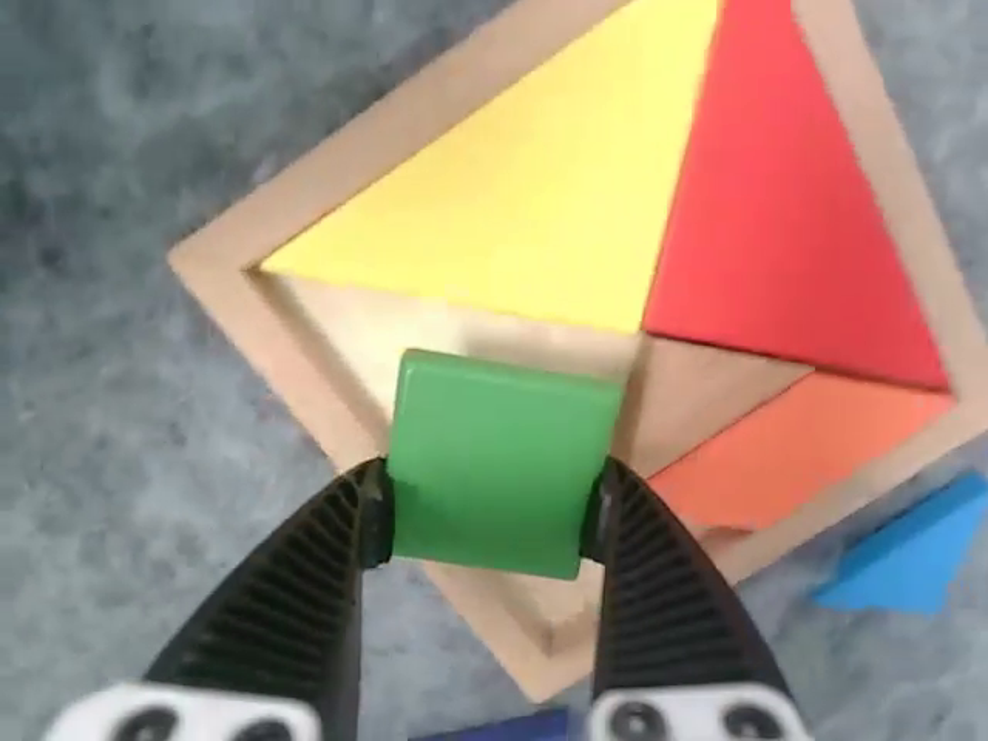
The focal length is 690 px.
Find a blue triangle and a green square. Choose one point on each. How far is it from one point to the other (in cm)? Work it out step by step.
Blue triangle: at (900, 570), depth ≈ 15.7 cm
Green square: at (499, 446), depth ≈ 11.7 cm
Difference across the image ≈ 9.5 cm
Depth difference = 15.7 - 11.7 = 4.0 cm
Distance = √(difference across the image² + depth difference²) = √(9.5² + 4.0²) = 10.3 cm
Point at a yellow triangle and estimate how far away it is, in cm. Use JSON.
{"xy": [530, 212], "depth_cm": 12.2}
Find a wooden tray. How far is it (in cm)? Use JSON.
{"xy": [324, 343], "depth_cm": 13.1}
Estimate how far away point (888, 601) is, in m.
0.159
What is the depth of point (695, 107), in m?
0.120
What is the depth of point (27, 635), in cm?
14.4
